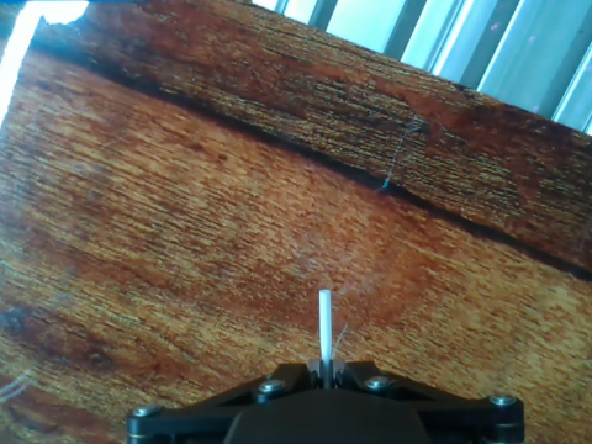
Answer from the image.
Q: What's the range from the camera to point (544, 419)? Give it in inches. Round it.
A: About 11in.
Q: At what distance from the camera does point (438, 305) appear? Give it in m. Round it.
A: Point (438, 305) sits about 0.29m away.
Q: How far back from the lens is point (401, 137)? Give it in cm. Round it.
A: Its depth is about 28cm.
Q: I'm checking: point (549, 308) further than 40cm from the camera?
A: no
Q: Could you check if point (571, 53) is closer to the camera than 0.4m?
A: yes
